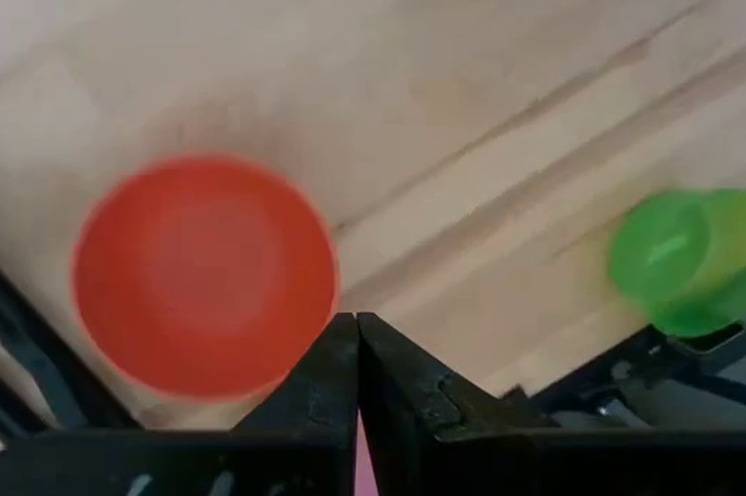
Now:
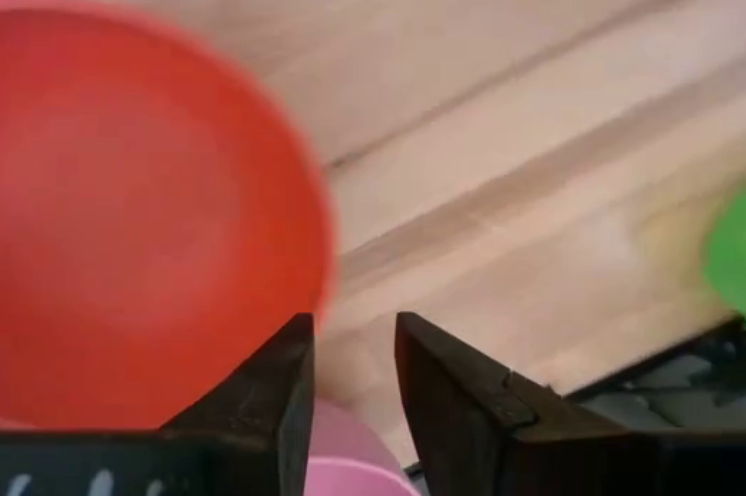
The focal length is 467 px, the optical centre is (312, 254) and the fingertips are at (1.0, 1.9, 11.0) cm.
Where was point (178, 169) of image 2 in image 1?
[243, 237]
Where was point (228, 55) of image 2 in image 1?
[271, 169]
